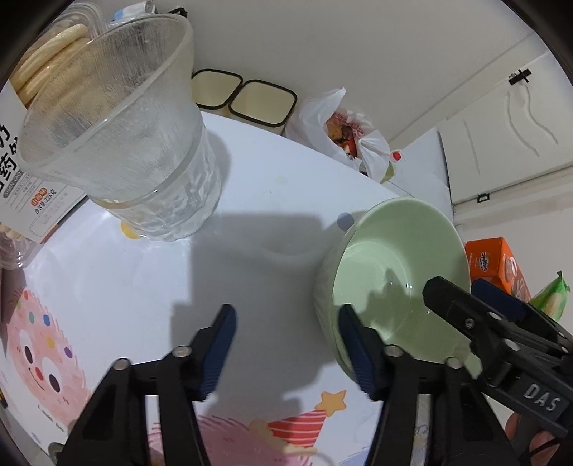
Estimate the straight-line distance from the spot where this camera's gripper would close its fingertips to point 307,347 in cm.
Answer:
4.4

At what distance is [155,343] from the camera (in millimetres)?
128

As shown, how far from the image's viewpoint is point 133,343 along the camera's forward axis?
0.405 ft

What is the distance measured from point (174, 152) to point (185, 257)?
8.5 centimetres

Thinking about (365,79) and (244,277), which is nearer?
(244,277)

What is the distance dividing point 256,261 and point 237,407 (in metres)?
0.114

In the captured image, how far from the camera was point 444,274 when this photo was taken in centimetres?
13.6

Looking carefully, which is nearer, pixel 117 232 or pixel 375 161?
pixel 117 232

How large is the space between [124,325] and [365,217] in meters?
0.175

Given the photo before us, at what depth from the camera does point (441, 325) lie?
12.9 centimetres

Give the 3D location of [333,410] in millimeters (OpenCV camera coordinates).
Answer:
(39, 135, 150)

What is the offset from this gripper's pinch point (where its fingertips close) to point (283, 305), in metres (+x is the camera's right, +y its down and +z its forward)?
(-0.003, 0.002, 0.020)

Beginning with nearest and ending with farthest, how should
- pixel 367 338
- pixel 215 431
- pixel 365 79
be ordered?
pixel 367 338, pixel 215 431, pixel 365 79

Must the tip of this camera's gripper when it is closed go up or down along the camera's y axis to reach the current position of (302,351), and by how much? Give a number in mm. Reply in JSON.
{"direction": "down", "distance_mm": 38}

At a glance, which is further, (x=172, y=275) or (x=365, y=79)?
(x=365, y=79)

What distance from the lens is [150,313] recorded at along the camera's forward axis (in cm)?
13.0

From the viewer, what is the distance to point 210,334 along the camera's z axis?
0.279 ft

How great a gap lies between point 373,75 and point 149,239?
751 millimetres

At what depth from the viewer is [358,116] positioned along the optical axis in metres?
0.684

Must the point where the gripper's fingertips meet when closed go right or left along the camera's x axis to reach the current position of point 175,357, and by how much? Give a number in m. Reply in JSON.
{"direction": "left", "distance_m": 0.043}

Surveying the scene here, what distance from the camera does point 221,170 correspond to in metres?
0.150

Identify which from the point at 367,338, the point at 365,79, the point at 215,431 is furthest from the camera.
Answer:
the point at 365,79

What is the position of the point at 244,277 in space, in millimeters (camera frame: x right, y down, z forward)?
(-30, 18, 147)

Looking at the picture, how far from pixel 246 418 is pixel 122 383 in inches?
4.84

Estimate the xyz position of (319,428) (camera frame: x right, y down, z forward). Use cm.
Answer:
(2.8, 15.4, 14.6)

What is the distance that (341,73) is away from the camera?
20.91 inches

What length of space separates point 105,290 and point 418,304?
0.248 m
